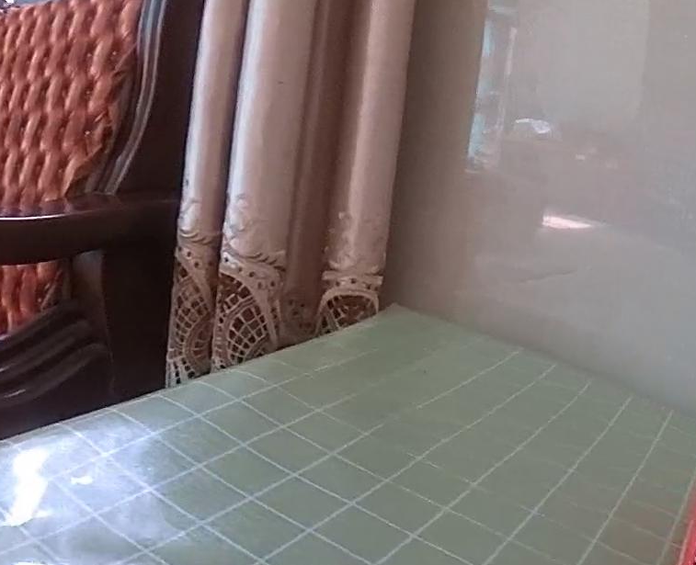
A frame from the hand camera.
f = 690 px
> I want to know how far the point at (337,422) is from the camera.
I'd estimate 39.3 centimetres.
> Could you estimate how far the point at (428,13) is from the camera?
I'd estimate 65.2 centimetres.
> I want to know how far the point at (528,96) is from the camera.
Somewhere near 60.6 centimetres.
